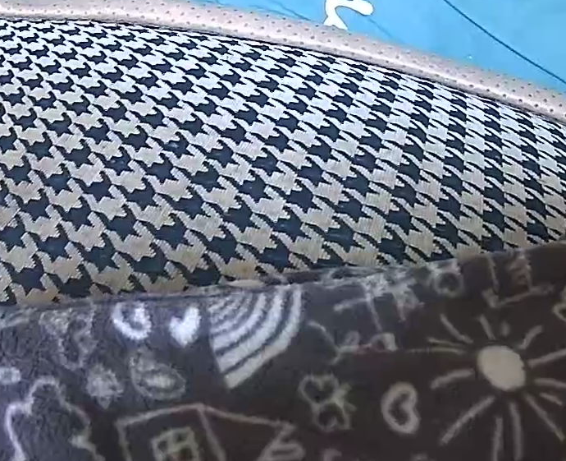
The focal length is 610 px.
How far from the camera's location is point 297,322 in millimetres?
194

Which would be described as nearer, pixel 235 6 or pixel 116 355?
pixel 116 355

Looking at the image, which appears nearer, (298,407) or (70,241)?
(298,407)

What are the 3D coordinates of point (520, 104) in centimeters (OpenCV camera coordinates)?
(17.7, -10.1, 43.8)

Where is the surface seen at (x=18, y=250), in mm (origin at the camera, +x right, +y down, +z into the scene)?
(-120, 5, 260)

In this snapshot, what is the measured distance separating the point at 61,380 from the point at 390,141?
245mm

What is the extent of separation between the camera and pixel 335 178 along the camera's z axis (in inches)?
12.55

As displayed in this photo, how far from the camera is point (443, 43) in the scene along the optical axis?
0.464 metres

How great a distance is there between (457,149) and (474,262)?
16.8 centimetres

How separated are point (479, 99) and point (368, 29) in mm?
109

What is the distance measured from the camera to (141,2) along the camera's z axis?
0.466 meters

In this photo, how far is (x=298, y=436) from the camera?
0.530 ft

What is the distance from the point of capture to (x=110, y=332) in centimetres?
18.2

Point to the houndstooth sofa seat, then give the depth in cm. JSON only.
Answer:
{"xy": [16, 168], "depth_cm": 30.6}

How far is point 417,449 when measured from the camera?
0.164 metres

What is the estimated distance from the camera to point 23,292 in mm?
239

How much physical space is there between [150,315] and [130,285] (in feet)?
0.199

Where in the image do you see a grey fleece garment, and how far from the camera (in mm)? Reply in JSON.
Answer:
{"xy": [426, 398], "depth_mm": 176}

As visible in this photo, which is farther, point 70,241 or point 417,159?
point 417,159
